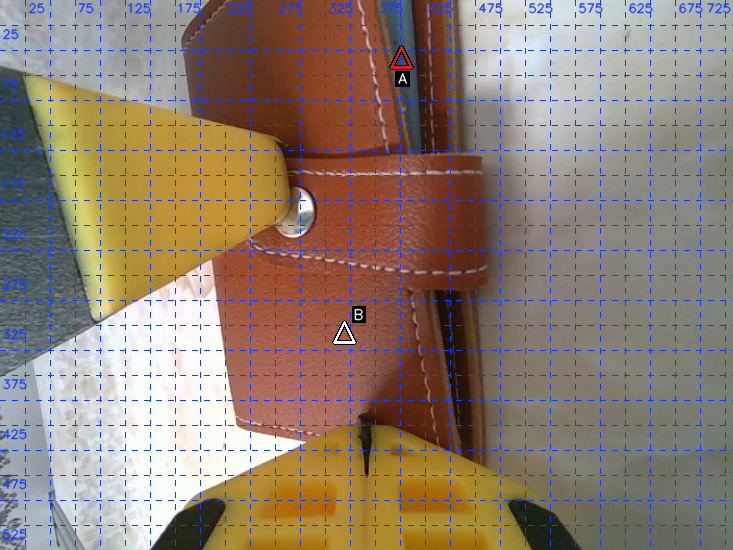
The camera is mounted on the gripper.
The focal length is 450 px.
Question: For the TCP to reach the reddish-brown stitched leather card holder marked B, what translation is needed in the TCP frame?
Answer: 0.2 inches left, 0.9 inches up, 0.4 inches forward

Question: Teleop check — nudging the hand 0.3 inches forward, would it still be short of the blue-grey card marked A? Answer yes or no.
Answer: yes

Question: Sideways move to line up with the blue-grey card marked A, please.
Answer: 0.2 inches right

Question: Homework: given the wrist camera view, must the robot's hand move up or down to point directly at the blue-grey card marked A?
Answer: up

